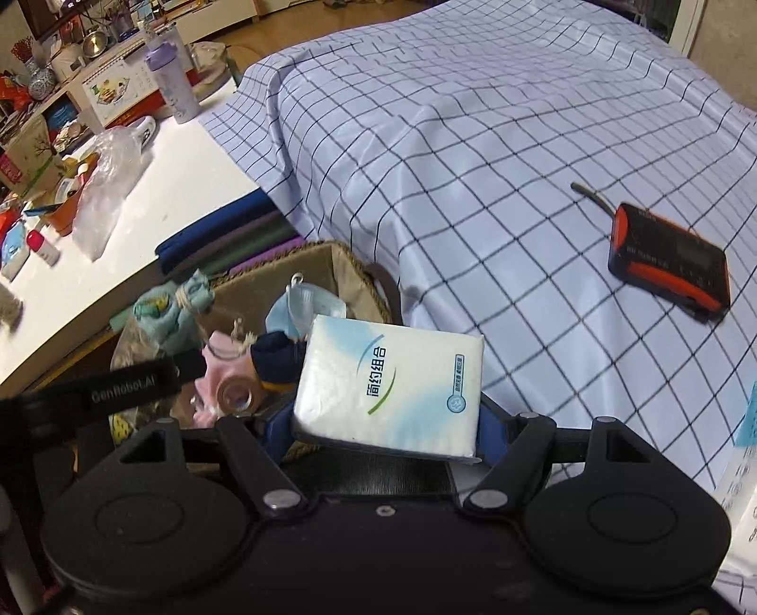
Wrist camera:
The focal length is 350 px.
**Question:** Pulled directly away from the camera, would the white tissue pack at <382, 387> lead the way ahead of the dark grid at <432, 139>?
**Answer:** no

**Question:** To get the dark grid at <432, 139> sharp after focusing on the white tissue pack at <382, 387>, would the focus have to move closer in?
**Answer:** no

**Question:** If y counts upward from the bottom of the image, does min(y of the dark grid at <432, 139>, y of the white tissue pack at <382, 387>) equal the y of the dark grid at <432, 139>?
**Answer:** no

